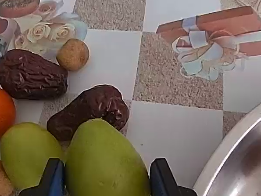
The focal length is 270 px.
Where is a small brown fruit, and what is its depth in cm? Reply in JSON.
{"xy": [73, 54], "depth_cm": 19.4}
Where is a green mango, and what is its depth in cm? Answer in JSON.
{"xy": [108, 175], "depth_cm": 10.8}
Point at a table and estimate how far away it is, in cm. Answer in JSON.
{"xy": [185, 6], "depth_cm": 21.7}
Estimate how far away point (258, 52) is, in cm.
18.8
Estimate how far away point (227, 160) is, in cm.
13.4
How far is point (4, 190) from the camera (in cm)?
15.8
